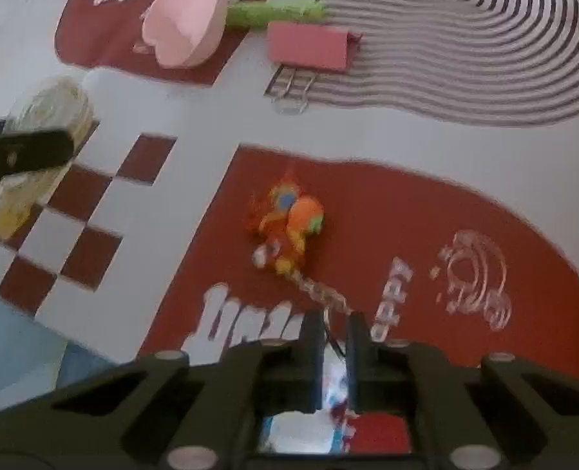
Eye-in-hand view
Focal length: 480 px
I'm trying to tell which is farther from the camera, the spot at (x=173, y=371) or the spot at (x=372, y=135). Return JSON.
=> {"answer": "spot at (x=372, y=135)"}
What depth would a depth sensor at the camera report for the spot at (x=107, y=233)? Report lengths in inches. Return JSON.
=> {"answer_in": 9.7}
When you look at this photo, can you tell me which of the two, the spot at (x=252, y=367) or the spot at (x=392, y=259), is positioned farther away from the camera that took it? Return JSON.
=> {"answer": "spot at (x=392, y=259)"}
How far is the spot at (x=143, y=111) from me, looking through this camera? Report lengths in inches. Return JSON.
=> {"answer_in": 11.3}
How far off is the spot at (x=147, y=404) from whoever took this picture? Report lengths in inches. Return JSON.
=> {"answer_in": 2.9}
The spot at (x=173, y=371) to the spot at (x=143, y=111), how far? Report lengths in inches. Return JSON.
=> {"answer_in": 9.3}
